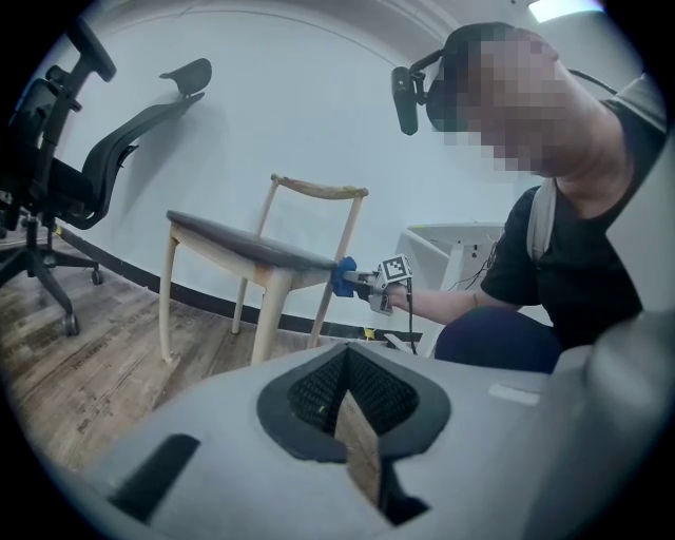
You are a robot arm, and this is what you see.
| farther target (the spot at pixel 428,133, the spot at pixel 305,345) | the spot at pixel 428,133 |
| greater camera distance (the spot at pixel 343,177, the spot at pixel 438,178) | the spot at pixel 438,178 |
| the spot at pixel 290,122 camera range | 632mm |
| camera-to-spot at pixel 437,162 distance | 989mm |
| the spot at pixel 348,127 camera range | 734mm |
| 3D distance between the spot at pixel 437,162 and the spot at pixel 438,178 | 135mm |
